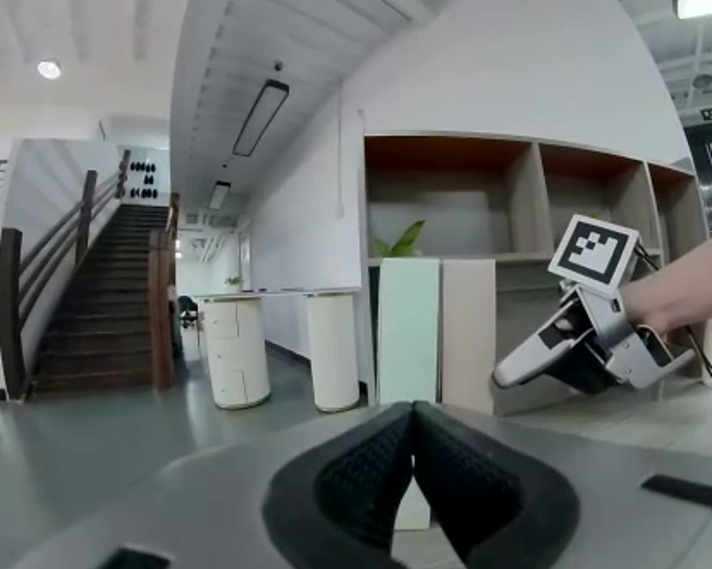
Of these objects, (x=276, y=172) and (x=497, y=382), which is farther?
(x=276, y=172)

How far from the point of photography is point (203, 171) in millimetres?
3458

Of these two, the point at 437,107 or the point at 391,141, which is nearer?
the point at 391,141

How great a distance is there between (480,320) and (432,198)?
345 mm

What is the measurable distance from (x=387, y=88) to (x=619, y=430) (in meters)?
2.037

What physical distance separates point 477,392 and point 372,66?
2.284 m

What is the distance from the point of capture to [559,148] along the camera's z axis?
358 mm

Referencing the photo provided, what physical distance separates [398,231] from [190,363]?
3.219m

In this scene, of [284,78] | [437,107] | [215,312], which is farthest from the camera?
[284,78]

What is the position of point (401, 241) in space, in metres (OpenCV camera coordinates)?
(0.079, -0.076, 0.449)

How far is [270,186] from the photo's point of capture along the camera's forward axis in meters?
3.387

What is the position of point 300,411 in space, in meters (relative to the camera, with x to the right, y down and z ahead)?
(-0.367, 0.792, 1.558)

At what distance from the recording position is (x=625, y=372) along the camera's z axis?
140 millimetres

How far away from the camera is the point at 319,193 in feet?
7.342

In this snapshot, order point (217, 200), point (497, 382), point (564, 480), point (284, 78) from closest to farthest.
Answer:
point (564, 480), point (497, 382), point (284, 78), point (217, 200)

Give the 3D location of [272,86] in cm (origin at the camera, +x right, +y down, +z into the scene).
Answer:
(-67.2, -144.6, 165.1)

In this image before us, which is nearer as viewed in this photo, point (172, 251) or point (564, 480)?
point (564, 480)

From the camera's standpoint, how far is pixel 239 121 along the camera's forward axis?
8.187 feet

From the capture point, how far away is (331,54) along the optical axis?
1.711 m

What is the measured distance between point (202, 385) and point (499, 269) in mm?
2442

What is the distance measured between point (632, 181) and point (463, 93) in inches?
38.76

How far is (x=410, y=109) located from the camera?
1.335 metres

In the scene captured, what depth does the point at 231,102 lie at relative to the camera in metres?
2.188
